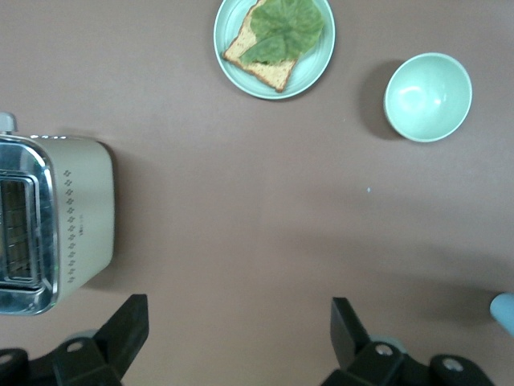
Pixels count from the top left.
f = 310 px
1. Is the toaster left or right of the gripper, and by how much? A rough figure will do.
Left 10 inches
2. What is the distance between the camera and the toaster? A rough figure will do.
16 inches
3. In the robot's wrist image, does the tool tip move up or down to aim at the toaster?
Up
